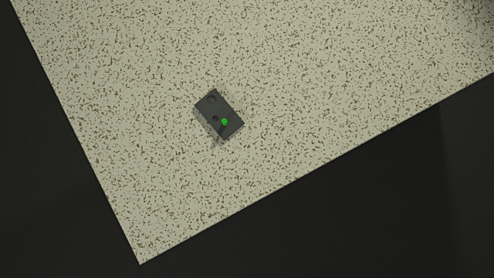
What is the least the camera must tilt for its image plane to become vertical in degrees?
Around 85°.
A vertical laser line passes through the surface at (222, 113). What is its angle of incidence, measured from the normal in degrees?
Around 1°.
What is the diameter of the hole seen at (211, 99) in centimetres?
Around 2 cm.
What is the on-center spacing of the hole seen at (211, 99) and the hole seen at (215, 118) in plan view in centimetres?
Around 4 cm.
